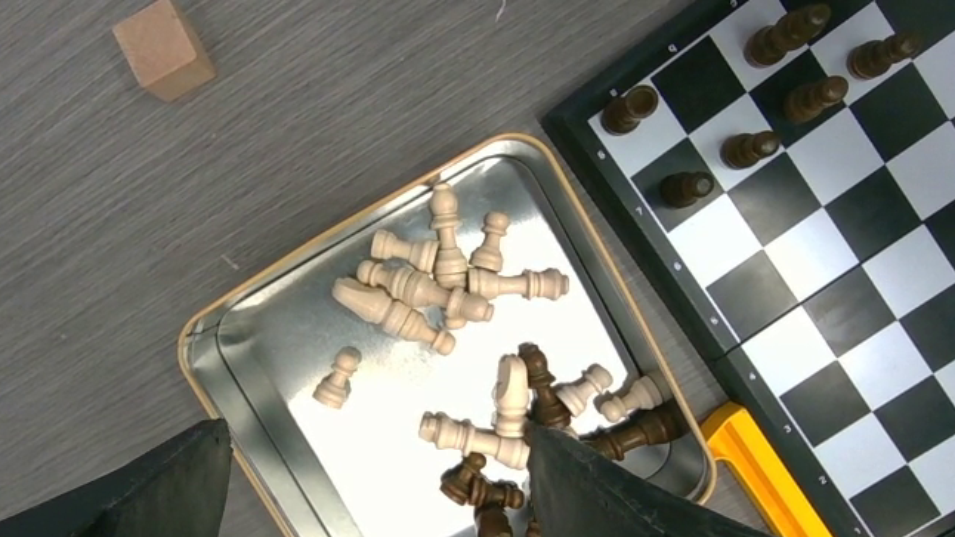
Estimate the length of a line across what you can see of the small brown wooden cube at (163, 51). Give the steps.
Actual size ≈ 3.5 cm
Endpoints: (131, 70), (196, 33)
Size in pixels = √((196 − 131)² + (70 − 33)²) = 75 px
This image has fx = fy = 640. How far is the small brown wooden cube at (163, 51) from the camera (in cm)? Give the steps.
Distance from the camera = focal length × actual size / size in pixels = 640 × 3.5 / 75 = 29.9 cm
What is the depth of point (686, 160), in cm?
29.4
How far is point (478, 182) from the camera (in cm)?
31.3
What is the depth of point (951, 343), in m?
0.297
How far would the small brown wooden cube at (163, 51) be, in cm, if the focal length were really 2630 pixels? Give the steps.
Distance from the camera = focal length × actual size / size in pixels = 2630 × 3.5 / 75 = 122.7 cm
